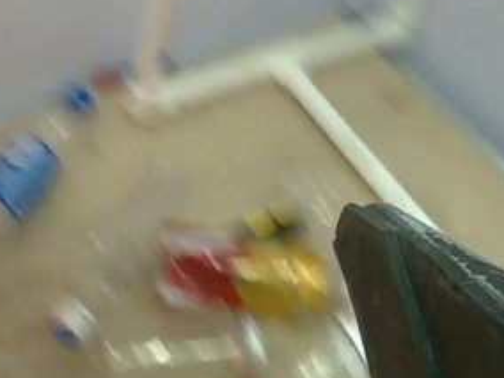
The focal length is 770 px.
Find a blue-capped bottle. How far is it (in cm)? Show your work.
Position in the image: (13, 183)
Edge pixels: (8, 139), (53, 184)
Apparent span = √((53 - 8)² + (184 - 139)²) = 64 px
Actual span ≈ 5.9 cm
Distance from the camera = focal length · actual span / apparent span = 770 · 5.9 / 64 = 71.0 cm
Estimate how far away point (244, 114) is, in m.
0.862
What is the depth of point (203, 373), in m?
0.603
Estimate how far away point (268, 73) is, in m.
0.893
